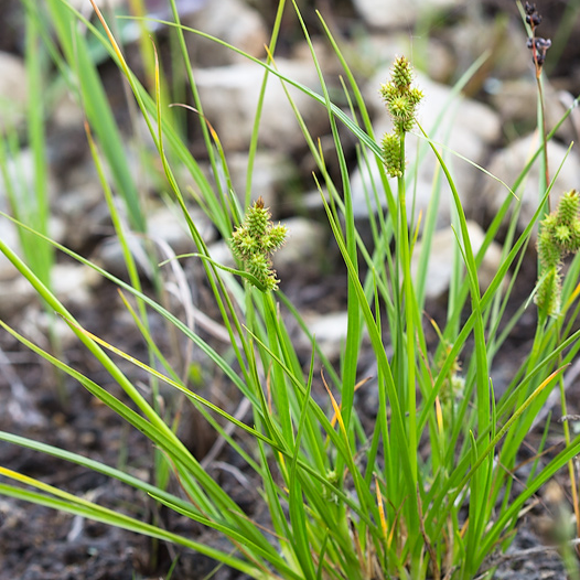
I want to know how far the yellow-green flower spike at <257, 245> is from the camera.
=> Looks like 0.305 metres.
